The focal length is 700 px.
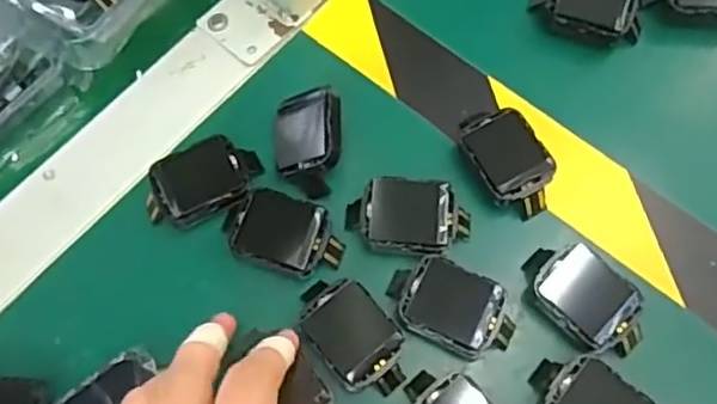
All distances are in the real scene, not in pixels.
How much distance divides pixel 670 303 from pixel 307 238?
0.159m

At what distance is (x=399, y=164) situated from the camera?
0.329 m

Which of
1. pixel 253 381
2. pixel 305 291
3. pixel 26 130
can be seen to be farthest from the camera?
pixel 26 130

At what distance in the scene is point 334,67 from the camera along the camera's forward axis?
34.6 cm

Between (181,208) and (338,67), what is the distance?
4.20 inches

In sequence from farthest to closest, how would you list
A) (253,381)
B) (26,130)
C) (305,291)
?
1. (26,130)
2. (305,291)
3. (253,381)

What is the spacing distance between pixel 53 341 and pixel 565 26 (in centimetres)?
27.8

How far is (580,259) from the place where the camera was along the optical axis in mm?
311

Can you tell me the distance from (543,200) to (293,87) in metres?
0.132

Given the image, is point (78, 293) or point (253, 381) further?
point (78, 293)

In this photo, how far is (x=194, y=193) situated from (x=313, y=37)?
0.105m

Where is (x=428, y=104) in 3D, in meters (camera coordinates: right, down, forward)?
(0.034, -0.047, 0.339)

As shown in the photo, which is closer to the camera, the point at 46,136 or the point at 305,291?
the point at 305,291

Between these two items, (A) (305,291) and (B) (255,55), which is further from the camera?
(B) (255,55)

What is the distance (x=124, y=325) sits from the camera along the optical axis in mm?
303

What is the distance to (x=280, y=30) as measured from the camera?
0.351m

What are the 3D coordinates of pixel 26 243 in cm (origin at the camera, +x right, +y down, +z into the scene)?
(-15.1, 1.9, 31.7)

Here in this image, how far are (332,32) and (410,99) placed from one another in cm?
5.4

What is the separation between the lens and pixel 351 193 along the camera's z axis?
32.3cm

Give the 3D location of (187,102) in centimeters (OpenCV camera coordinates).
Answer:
(-8.3, -4.9, 33.9)

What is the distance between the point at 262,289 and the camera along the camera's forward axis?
0.304m

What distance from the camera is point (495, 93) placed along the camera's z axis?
0.339m

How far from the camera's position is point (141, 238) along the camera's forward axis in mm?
315
